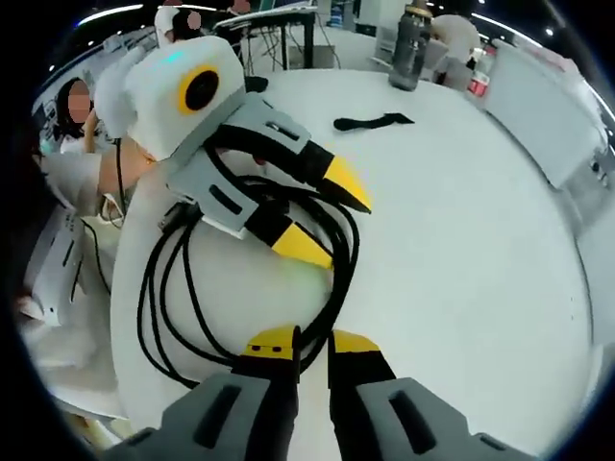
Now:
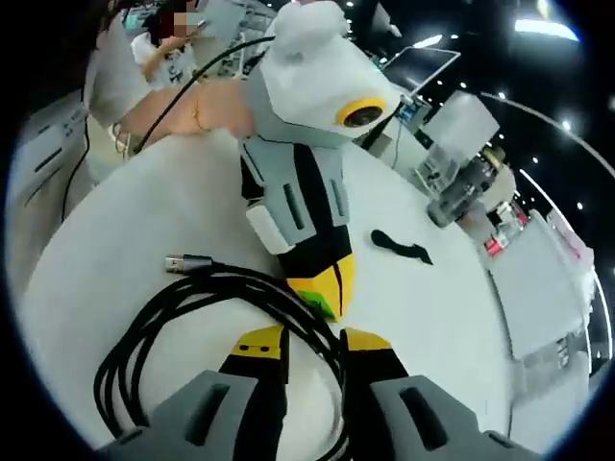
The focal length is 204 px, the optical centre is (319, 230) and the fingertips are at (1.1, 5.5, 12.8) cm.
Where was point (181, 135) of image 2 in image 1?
[146, 173]
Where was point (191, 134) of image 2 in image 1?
[152, 168]
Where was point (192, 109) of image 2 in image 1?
[139, 154]
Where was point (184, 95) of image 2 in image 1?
[121, 150]
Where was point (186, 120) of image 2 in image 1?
[142, 163]
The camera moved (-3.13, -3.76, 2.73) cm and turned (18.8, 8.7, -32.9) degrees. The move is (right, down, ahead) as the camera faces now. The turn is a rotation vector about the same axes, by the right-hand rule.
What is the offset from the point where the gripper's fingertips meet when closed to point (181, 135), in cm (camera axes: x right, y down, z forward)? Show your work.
Match in image 1: (146, 173)
Lens distortion: too large to triangulate
Depth ≈ 18.0 cm
Right of the camera ≈ -16.3 cm
Down from the camera ≈ -11.2 cm
Offset = (right, down, depth) − fingertips = (-16.3, -11.2, 18.0) − (1.1, 5.5, 12.8) = (-17.4, -16.7, 5.2) cm
Between the fingers? no
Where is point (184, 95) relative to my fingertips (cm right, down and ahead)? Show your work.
Match in image 1: (121, 150)
Lens distortion: too large to triangulate
Depth ≈ 14.7 cm
Right of the camera ≈ -14.7 cm
Down from the camera ≈ -14.7 cm
Offset = (right, down, depth) − fingertips = (-14.7, -14.7, 14.7) − (1.1, 5.5, 12.8) = (-15.8, -20.2, 1.9) cm
Between the fingers? no
